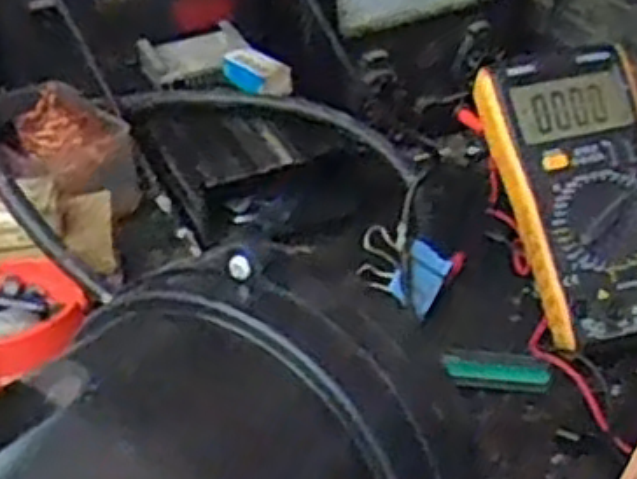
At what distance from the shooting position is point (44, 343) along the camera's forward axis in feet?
1.768

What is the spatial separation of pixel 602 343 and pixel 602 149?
106mm

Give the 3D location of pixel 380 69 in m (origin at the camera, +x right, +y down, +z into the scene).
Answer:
(0.043, -0.115, 0.714)

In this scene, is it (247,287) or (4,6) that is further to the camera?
(4,6)

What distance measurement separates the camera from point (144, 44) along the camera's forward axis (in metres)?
0.750

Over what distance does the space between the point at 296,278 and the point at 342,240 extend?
0.347m

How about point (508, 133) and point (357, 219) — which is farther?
point (357, 219)

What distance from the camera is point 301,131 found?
663 mm

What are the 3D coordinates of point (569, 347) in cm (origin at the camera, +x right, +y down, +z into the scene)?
(13.1, 5.6, 53.7)

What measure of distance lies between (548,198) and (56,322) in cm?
26.0

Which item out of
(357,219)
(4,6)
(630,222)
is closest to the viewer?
(630,222)

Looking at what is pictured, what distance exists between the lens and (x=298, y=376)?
0.959ft

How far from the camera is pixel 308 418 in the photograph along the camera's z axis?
0.940 feet

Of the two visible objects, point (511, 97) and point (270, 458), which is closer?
point (270, 458)

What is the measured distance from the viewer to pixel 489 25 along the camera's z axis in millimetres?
739

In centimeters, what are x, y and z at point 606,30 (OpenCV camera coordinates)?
(19.2, -14.0, 69.3)

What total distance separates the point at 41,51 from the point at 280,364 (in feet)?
1.813

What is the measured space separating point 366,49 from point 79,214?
0.215 meters

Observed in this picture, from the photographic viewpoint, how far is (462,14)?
2.386 ft

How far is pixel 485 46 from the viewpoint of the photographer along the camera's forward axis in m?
0.747

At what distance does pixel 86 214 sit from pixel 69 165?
5.8 cm

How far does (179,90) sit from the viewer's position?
722mm

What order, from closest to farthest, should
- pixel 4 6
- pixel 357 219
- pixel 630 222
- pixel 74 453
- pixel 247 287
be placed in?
1. pixel 74 453
2. pixel 247 287
3. pixel 630 222
4. pixel 357 219
5. pixel 4 6
